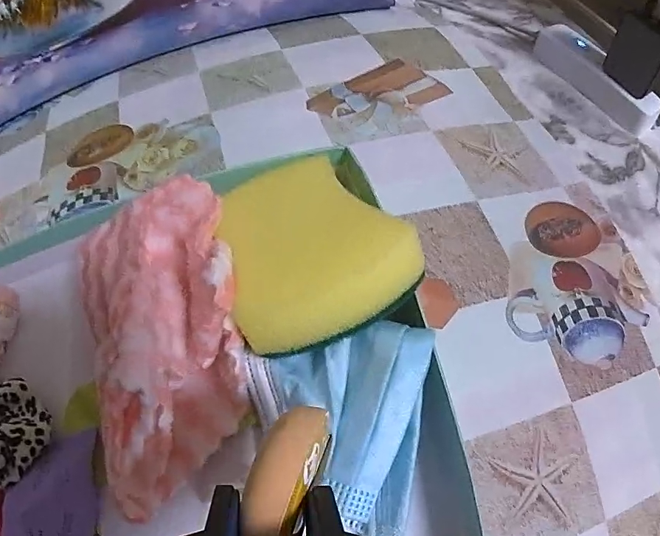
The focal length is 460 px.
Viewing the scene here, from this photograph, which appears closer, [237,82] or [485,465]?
[485,465]

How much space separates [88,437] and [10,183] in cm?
23.0

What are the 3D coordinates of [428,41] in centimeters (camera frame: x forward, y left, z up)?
(34.1, -8.6, 19.3)

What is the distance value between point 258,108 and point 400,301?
188mm

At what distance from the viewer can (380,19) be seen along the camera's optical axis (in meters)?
0.360

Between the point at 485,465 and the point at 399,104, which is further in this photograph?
the point at 399,104

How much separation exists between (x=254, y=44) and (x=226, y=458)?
31.9 cm

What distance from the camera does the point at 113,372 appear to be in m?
0.140

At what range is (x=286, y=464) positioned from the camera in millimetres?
98

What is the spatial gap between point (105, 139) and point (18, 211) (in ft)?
0.269

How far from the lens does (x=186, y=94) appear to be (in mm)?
313

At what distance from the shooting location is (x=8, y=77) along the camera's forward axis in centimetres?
30.5

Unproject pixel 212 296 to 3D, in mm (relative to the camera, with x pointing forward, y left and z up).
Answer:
(159, 42, -10)

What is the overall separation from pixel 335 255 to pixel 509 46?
314 mm

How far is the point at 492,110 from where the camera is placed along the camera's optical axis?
0.299m

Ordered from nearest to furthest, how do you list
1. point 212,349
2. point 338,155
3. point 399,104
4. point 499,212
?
point 212,349 → point 338,155 → point 499,212 → point 399,104

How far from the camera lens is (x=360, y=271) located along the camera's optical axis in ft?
0.548

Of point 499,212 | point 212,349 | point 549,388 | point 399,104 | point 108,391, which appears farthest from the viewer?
point 399,104

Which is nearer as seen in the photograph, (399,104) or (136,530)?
(136,530)

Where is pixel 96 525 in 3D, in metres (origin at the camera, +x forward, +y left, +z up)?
(0.158, 0.104, -0.112)

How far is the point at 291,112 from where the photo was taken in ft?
0.963

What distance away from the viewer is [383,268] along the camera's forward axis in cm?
16.8

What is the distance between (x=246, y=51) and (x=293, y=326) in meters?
0.270
